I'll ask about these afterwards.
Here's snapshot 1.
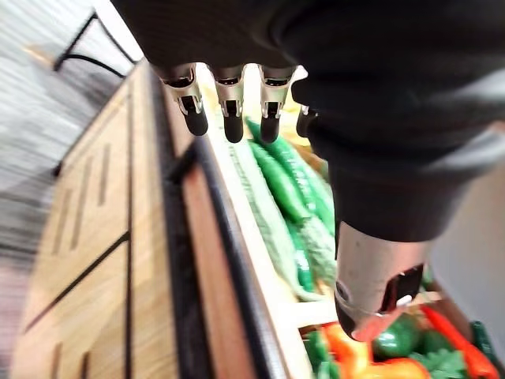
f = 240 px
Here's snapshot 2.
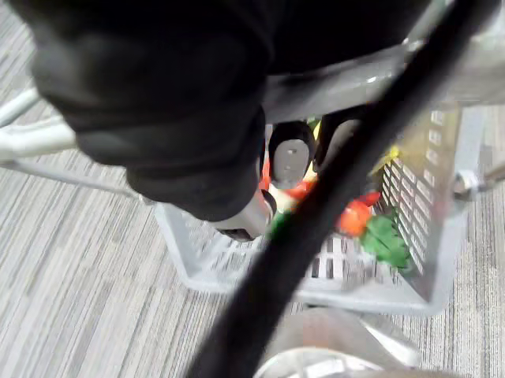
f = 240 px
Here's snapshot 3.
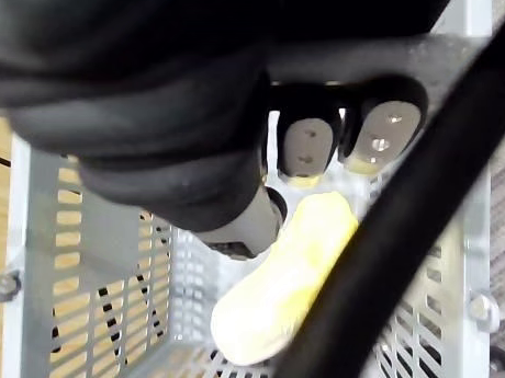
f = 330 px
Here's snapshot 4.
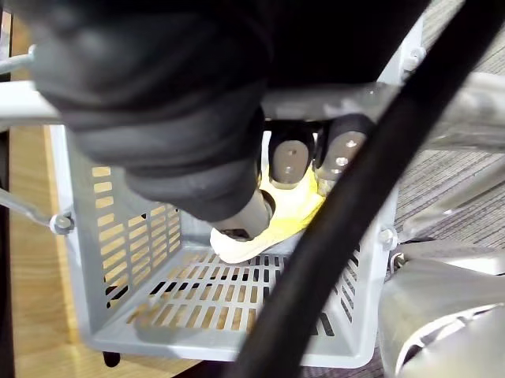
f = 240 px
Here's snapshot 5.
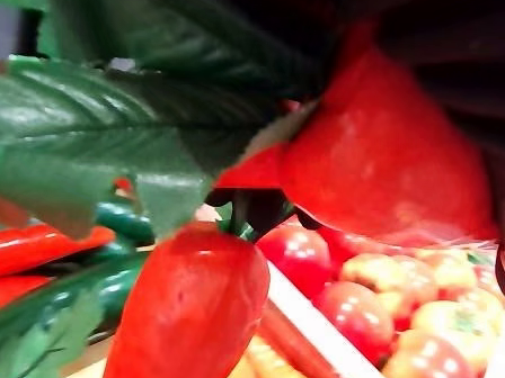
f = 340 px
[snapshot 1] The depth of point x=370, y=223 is 64 millimetres.
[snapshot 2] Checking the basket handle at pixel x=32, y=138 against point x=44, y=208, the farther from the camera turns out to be point x=44, y=208.
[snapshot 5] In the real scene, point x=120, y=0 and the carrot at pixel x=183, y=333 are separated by 88 millimetres, point to point.
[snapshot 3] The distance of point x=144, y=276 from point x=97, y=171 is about 285 millimetres.
